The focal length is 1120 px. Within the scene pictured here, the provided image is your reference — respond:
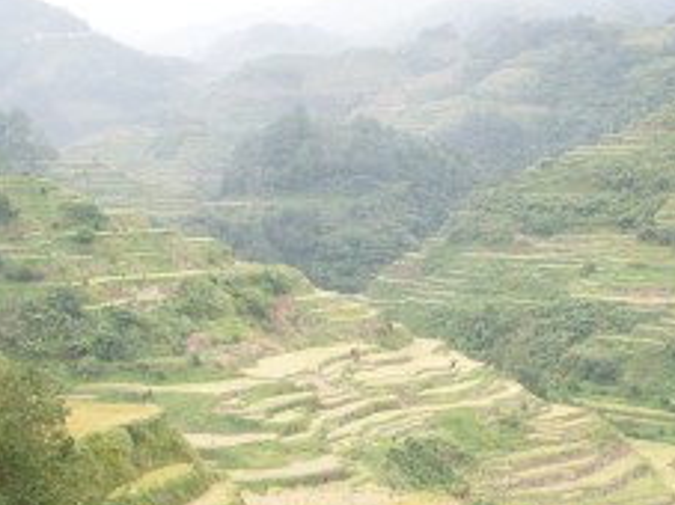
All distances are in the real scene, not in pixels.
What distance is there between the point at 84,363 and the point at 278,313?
11.5 m

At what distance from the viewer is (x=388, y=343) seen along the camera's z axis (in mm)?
48253

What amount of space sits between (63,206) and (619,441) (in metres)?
25.1

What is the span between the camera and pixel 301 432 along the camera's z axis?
3385cm

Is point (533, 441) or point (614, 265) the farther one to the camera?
point (614, 265)

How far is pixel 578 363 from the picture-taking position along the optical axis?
167 feet

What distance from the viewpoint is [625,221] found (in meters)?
66.0

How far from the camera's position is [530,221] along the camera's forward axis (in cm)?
7251

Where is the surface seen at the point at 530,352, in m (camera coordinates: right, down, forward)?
(9.46, 4.84, 53.96)

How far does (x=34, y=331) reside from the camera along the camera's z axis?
1481 inches

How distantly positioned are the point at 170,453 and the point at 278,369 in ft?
71.7

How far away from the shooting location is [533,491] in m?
35.7

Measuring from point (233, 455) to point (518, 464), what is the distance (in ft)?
36.2

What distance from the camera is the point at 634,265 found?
58972 mm

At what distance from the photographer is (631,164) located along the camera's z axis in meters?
72.3

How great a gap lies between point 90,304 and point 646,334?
24.9 meters

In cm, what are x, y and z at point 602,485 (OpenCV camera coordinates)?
(881, 777, 3609)

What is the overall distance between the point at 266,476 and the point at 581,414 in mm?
17518

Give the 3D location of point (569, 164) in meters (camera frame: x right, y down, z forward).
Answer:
(16.46, -6.24, 78.89)
